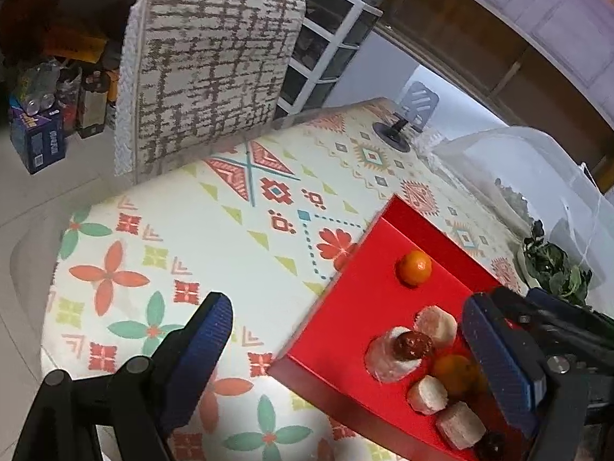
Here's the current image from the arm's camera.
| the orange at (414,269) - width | 0.035 m. |
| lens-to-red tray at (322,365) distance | 0.204 m. |
